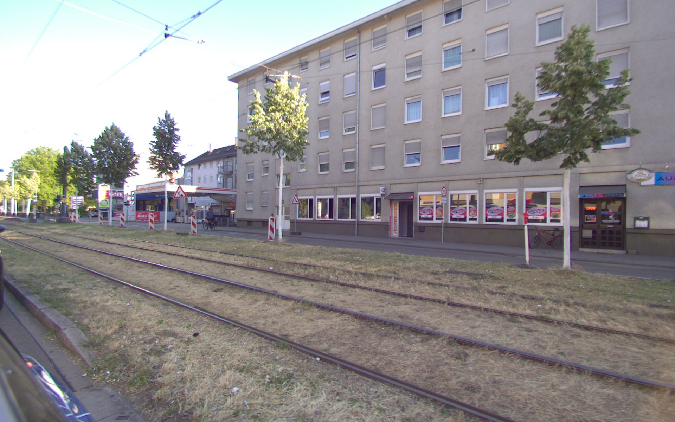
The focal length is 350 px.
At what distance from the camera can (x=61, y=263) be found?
8.91m

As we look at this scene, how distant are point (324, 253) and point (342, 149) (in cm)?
1540

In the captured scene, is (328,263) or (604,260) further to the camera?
(604,260)

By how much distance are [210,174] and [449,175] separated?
56140mm

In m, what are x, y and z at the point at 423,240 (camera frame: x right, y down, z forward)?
(5.34, 1.74, 20.58)

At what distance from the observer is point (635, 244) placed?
50.3 ft

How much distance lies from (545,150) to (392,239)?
41.2ft

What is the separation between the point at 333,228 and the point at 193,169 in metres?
54.8

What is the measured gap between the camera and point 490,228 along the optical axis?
1913 cm

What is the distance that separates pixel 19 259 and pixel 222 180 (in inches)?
2244

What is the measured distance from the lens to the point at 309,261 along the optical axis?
10.2 m

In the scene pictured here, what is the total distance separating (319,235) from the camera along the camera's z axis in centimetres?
2381

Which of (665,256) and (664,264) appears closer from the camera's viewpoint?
(664,264)

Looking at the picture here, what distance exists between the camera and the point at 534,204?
843 inches

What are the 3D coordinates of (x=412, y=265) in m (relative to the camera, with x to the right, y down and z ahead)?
(2.08, 1.40, 9.12)

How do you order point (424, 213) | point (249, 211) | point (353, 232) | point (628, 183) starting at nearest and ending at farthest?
point (628, 183) < point (424, 213) < point (353, 232) < point (249, 211)

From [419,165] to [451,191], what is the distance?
2602 millimetres

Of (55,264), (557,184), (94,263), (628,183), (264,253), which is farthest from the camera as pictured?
(557,184)

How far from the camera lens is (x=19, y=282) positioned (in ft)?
20.0

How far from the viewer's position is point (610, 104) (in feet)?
26.5

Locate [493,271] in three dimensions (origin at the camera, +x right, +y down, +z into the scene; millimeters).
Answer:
(3676, 1359, 7977)

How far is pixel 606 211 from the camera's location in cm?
1620
